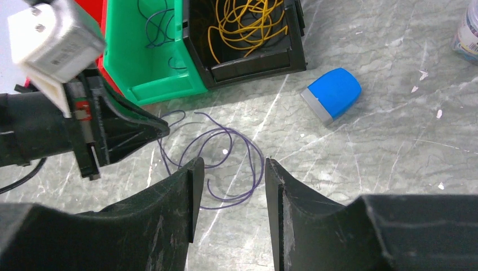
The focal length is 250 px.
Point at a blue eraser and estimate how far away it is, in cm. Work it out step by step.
Location: (331, 95)
Edge pixels: (312, 110), (354, 77)
Size in pixels = √((354 - 312)² + (110 - 77)²) = 53 px
Actual size ≈ 5.2 cm
Distance = focal length · actual size / size in pixels = 250 · 5.2 / 53 = 24.5 cm
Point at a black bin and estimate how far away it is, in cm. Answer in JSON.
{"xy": [278, 58], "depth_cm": 25.8}
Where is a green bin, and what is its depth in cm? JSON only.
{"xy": [151, 83], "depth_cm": 31.5}
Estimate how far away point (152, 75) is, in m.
0.372
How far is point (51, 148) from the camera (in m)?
0.204
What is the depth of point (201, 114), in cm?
33.3
